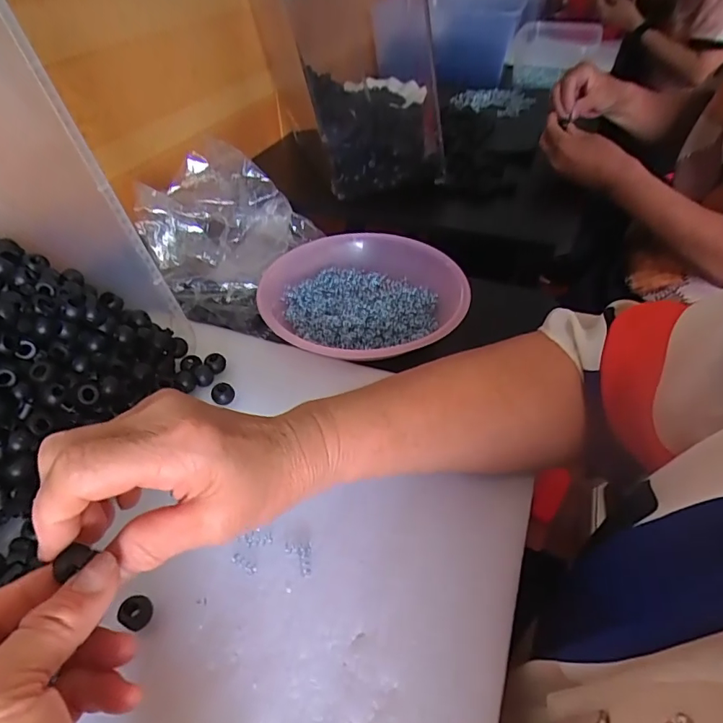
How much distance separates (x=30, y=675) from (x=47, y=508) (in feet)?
0.185

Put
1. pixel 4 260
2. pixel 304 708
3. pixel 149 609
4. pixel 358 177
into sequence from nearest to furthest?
1. pixel 304 708
2. pixel 149 609
3. pixel 4 260
4. pixel 358 177

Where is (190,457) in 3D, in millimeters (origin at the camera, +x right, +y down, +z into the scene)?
(-71, 40, 206)

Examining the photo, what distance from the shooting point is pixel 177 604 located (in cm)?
28.0

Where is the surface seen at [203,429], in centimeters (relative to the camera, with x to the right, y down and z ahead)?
(-6.7, 2.9, 21.0)

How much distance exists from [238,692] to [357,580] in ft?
0.268

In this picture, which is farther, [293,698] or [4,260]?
[4,260]

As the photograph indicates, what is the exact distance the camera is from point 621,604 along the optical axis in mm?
229

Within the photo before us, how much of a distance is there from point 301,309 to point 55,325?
20.2 cm

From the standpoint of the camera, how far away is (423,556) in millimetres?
302

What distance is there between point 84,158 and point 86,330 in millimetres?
123

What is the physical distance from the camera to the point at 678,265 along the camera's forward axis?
695mm

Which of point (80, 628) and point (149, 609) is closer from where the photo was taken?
point (80, 628)

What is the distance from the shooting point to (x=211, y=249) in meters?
0.498

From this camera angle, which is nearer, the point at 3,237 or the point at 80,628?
the point at 80,628

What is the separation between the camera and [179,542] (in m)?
0.220

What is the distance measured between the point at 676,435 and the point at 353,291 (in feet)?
1.034

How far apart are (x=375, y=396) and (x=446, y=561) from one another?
0.109m

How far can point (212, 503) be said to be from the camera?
0.704 ft

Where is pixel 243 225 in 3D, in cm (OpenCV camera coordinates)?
(-12.3, -14.2, 51.9)

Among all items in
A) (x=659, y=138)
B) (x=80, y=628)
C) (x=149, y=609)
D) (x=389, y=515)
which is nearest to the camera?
(x=80, y=628)

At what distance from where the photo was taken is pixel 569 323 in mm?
339

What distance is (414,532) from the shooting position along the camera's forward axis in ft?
1.025
